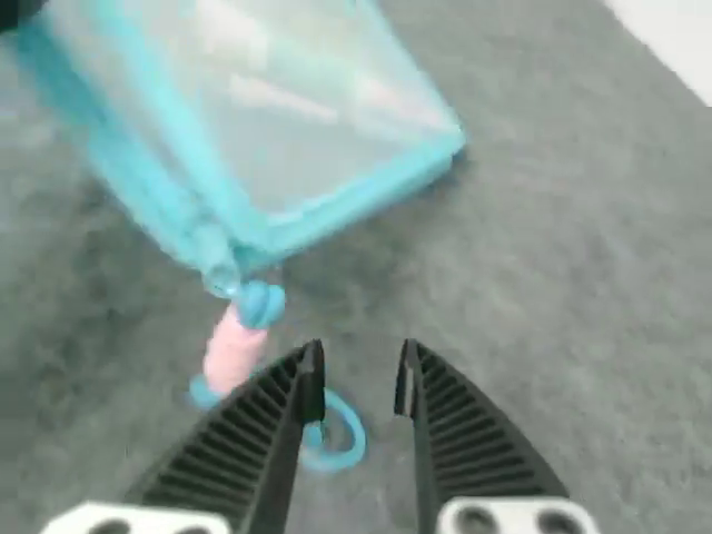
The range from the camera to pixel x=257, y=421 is 4.0 inches.
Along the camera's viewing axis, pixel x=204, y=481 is 3.2 inches out.
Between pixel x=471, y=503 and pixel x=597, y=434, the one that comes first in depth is pixel x=471, y=503.
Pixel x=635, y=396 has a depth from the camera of 10.9 inches.
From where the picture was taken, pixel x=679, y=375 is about 11.4 inches away.
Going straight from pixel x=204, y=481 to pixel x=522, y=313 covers 8.9 inches.
